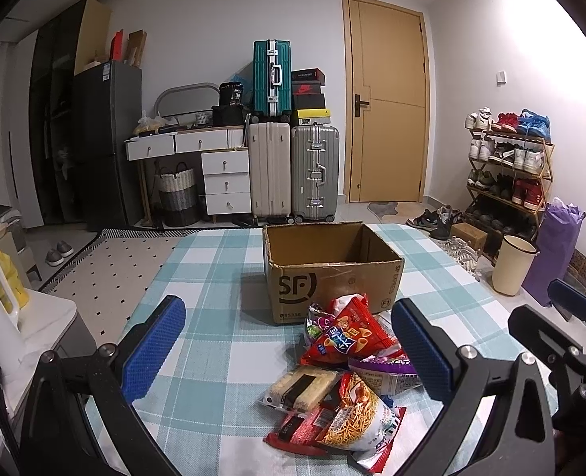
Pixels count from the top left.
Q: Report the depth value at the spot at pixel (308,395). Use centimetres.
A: roughly 26 centimeters
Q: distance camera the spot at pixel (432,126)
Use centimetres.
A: roughly 248 centimeters
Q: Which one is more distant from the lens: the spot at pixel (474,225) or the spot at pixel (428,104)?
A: the spot at pixel (428,104)
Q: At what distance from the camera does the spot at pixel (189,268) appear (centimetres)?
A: roughly 60 centimeters
